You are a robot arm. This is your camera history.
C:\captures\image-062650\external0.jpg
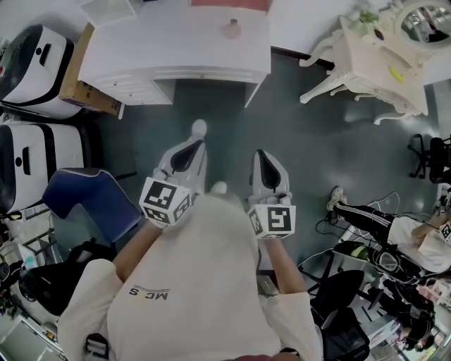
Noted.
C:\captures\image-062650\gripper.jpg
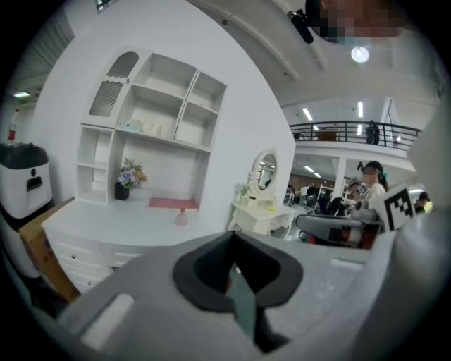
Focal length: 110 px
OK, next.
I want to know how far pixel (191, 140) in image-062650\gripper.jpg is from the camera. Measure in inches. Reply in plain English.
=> In camera coordinates, pixel (191, 140) in image-062650\gripper.jpg has a depth of 41.9 in.
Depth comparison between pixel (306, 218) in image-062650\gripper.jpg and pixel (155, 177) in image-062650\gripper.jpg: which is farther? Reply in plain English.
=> Ranking pixel (306, 218) in image-062650\gripper.jpg and pixel (155, 177) in image-062650\gripper.jpg by depth, the farther comes out as pixel (155, 177) in image-062650\gripper.jpg.
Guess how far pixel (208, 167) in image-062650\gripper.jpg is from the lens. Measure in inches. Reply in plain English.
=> The estimated depth of pixel (208, 167) in image-062650\gripper.jpg from the camera is 40.6 in.
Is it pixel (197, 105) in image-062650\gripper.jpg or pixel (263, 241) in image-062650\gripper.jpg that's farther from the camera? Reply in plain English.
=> Between pixel (197, 105) in image-062650\gripper.jpg and pixel (263, 241) in image-062650\gripper.jpg, the one lying at greater depth is pixel (197, 105) in image-062650\gripper.jpg.
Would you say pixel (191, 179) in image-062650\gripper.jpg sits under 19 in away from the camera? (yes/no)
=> no
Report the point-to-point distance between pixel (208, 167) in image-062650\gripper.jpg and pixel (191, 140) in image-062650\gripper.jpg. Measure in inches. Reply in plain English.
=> Measured point to point, pixel (208, 167) in image-062650\gripper.jpg and pixel (191, 140) in image-062650\gripper.jpg are 14.3 in apart.
